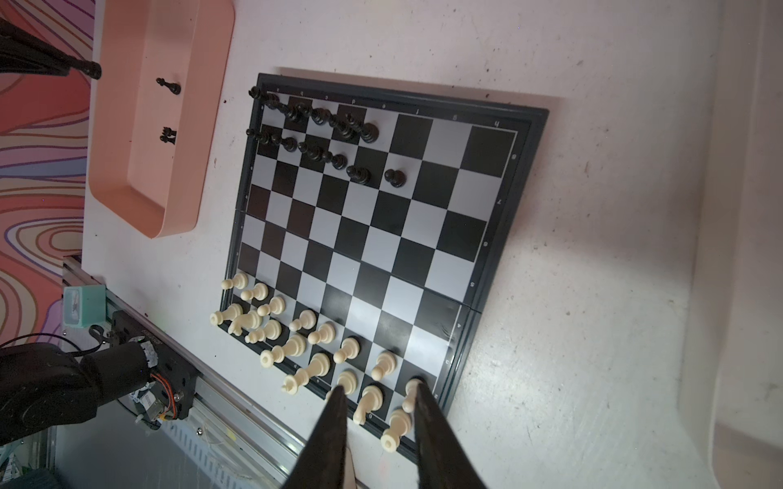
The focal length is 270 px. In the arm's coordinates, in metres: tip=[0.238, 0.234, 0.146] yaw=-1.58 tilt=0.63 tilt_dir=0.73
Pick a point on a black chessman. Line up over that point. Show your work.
Black chessman: pixel (392, 175)
Spot straight below the gripper: (444, 315)
Offset right in the image ≈ -0.035 m
Offset up in the image ≈ 0.095 m
Image right, in the arm's axes = (cos(yaw), sin(yaw)) = (cos(-1.58), sin(-1.58)) = (-0.009, -1.000)
Image up, in the arm's axes = (-sin(yaw), cos(yaw)) = (1.000, -0.009)
Move = offset right * image right + offset up * image up = -0.035 * (-0.009, -1.000) + 0.095 * (1.000, -0.009) = (0.095, 0.034) m
Goal = tip + move = (0.238, 0.234) + (0.095, 0.034) = (0.333, 0.268) m
Distance to move = sqrt(0.095^2 + 0.034^2) = 0.101 m
Lined up already (within 0.02 m)? 0.101 >= 0.02, so no
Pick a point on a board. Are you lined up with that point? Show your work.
Board: pixel (379, 255)
Spot straight below the gripper: (444, 315)
Offset right in the image ≈ -0.050 m
Offset up in the image ≈ 0.040 m
Image right, in the arm's axes = (cos(yaw), sin(yaw)) = (cos(-1.58), sin(-1.58)) = (-0.009, -1.000)
Image up, in the arm's axes = (-sin(yaw), cos(yaw)) = (1.000, -0.009)
Move = offset right * image right + offset up * image up = -0.050 * (-0.009, -1.000) + 0.040 * (1.000, -0.009) = (0.040, 0.050) m
Goal = tip + move = (0.238, 0.234) + (0.040, 0.050) = (0.278, 0.284) m
Distance to move = sqrt(0.040^2 + 0.050^2) = 0.064 m
Lined up (within 0.02 m)? 0.064 >= 0.02, so no
